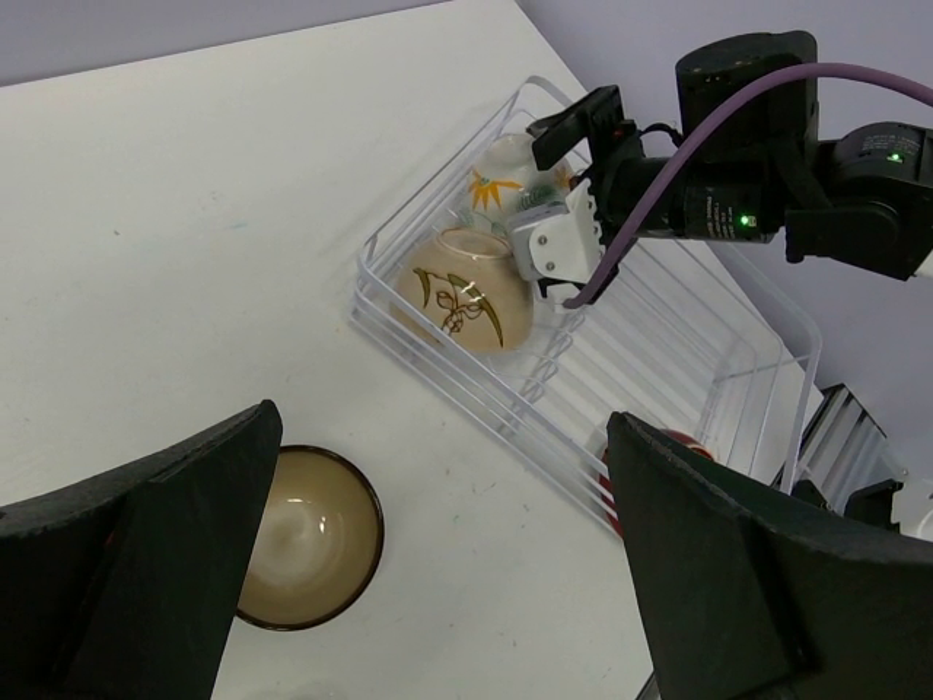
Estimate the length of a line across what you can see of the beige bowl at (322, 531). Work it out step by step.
True size ≈ 10.7 cm
Edge pixels: (295, 628), (343, 458)
Size in pixels = sqrt((343 - 295)^2 + (628 - 458)^2) = 177 px
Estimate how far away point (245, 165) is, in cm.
50.3
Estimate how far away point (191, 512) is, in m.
0.103
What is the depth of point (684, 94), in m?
0.324
